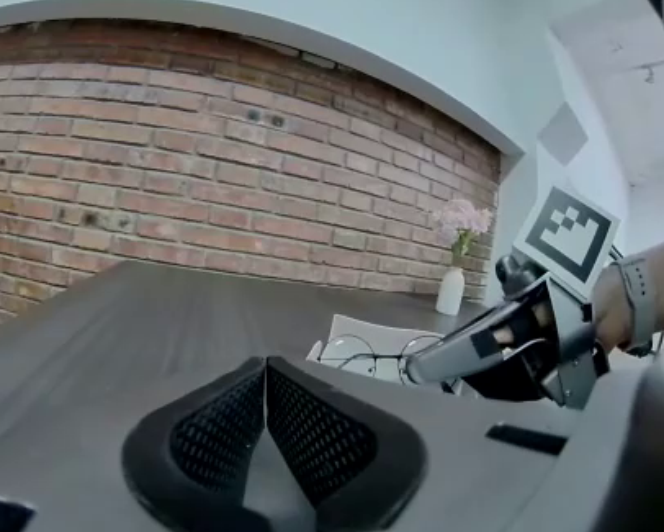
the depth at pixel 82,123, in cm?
36.1 cm
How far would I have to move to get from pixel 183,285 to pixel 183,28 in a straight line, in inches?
29.0 in
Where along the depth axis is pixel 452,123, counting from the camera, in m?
0.921 m
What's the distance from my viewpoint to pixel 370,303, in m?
0.657 m
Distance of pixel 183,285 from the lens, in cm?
43.1 cm
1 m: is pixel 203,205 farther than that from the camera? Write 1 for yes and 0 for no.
0
